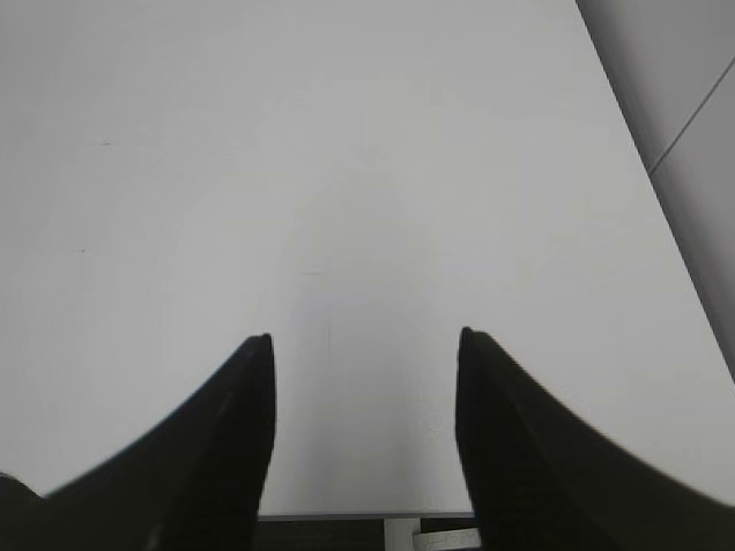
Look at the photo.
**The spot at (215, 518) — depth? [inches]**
3.1

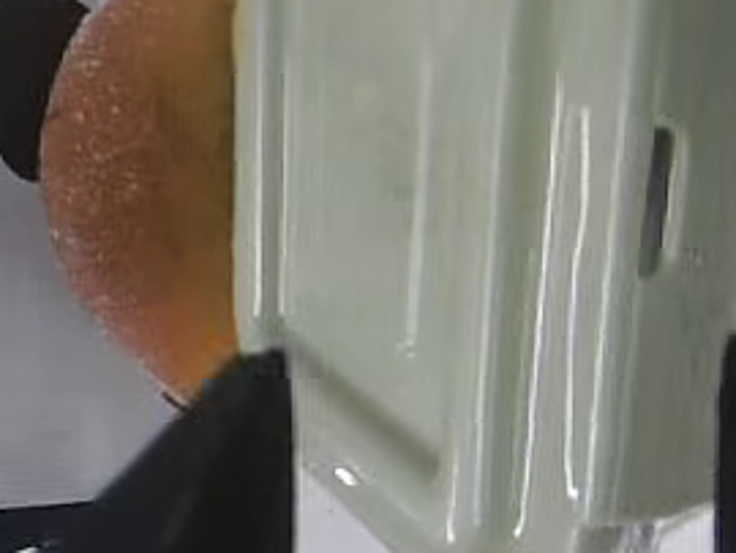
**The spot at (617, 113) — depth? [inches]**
5.9

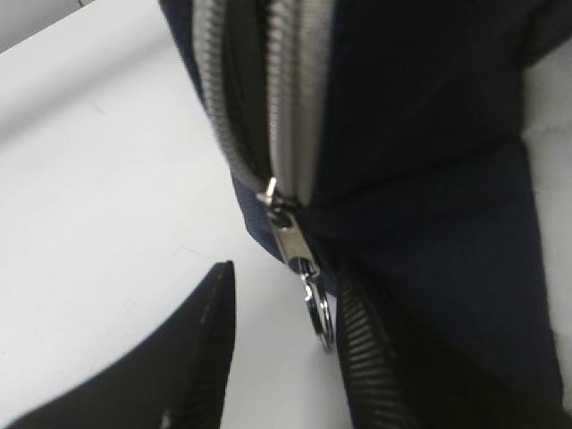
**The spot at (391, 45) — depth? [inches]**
2.5

